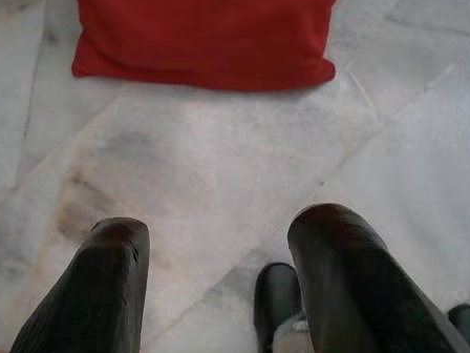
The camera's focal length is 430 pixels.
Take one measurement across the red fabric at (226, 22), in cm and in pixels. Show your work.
Actual span ≈ 32.4 cm
Opposite edges: (82, 22), (328, 22)
Span in the image = 328 - 82 = 246 px
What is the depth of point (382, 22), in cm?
64.6
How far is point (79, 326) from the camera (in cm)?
6.0
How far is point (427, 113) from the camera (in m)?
0.635
